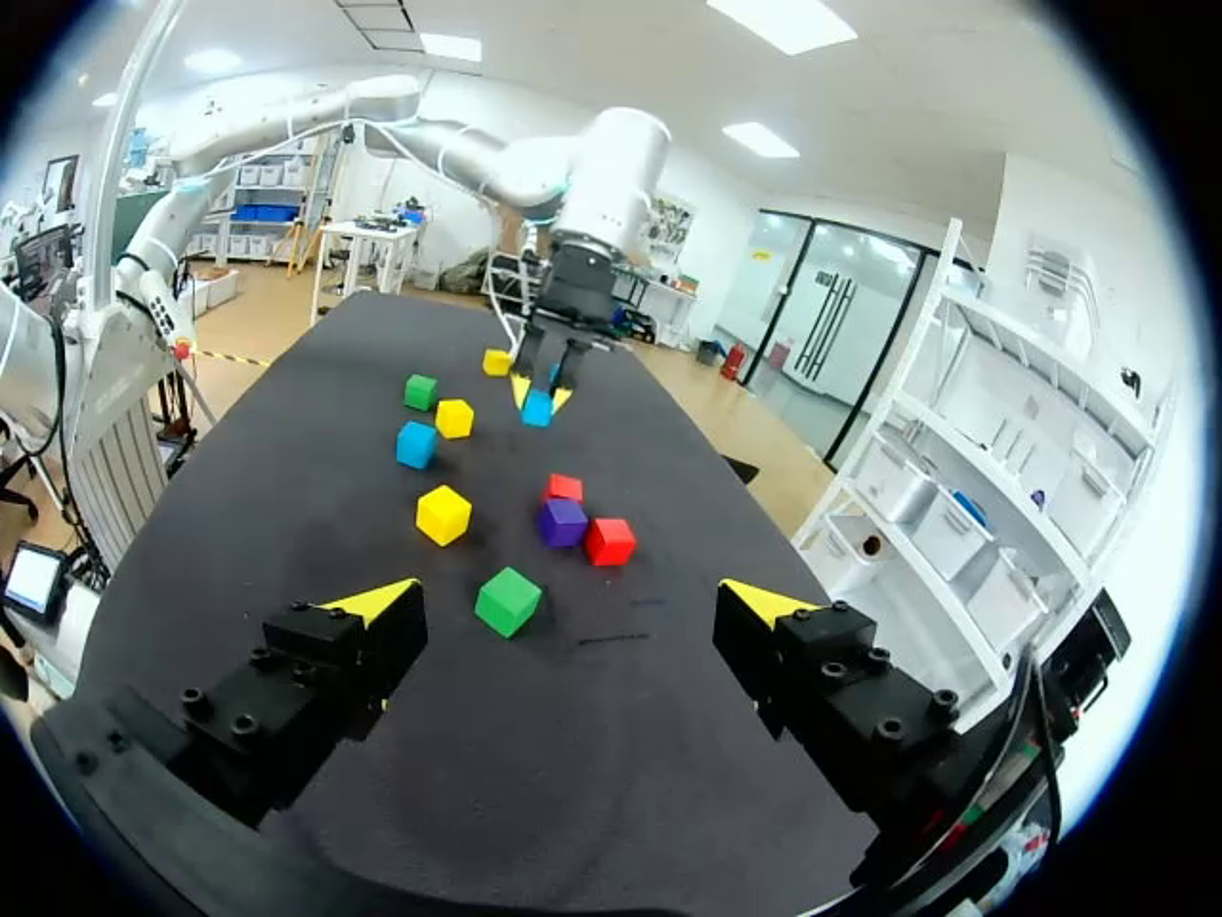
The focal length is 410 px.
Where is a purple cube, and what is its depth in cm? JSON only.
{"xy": [562, 516], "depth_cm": 33.0}
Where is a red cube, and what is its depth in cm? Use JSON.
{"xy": [608, 535], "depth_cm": 32.8}
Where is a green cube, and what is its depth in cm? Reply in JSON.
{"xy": [506, 602], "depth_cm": 23.8}
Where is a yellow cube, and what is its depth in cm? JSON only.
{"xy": [443, 514], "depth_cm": 28.3}
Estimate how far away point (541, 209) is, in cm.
42.5
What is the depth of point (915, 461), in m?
1.075
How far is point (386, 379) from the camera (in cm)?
48.0
